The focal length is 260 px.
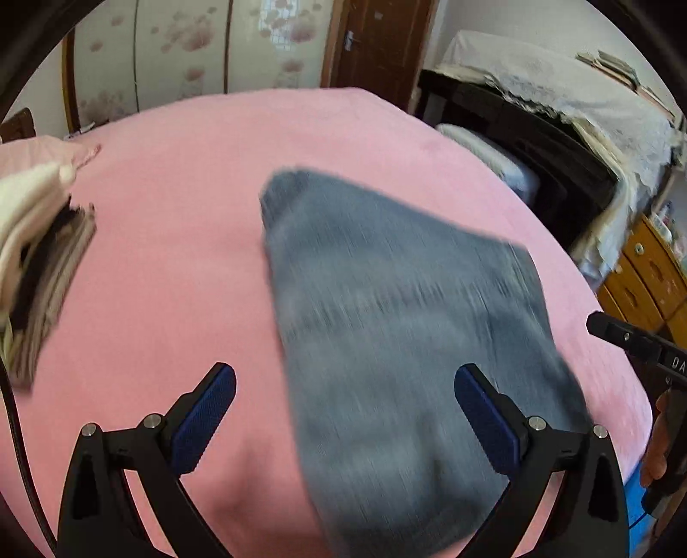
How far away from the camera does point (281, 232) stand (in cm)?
23.8

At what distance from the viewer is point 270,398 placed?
204mm

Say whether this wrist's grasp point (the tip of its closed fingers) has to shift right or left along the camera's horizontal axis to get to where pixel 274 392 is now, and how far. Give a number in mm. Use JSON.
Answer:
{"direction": "left", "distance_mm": 57}

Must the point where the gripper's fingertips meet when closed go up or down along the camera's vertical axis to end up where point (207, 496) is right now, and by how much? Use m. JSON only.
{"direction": "down", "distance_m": 0.129}

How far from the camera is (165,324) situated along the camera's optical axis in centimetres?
23.6

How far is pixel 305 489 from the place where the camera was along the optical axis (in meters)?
0.160

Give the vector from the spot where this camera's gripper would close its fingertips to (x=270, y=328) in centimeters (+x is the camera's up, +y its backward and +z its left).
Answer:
(-0.1, -11.6, 6.8)

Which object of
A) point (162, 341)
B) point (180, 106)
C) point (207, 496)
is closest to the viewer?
point (207, 496)

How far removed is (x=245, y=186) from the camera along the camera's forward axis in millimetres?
406

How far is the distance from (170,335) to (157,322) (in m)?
0.027

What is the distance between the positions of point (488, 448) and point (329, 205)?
21.2 centimetres

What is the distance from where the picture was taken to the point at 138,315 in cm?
23.9

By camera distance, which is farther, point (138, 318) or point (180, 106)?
point (180, 106)

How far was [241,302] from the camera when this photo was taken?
260mm

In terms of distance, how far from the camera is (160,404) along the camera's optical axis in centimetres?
18.6

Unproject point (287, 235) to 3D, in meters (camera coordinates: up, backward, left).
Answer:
(0.050, -0.231, 0.048)

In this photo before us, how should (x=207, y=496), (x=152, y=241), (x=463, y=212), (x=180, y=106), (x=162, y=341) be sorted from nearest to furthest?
(x=207, y=496), (x=162, y=341), (x=152, y=241), (x=463, y=212), (x=180, y=106)

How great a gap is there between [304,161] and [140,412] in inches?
19.20

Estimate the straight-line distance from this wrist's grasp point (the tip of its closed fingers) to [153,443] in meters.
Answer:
0.096

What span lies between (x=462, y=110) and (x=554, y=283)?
1.791 m

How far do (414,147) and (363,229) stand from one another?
1.600 ft

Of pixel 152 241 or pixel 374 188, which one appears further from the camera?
pixel 374 188

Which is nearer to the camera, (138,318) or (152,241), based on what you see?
(138,318)

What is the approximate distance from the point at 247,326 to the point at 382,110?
90.3 centimetres

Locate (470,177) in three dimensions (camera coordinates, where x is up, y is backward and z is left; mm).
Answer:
(254, -500, -290)

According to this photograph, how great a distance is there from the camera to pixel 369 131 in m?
0.614

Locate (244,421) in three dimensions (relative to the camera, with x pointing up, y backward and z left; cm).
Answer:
(-10.9, -19.0, 8.0)
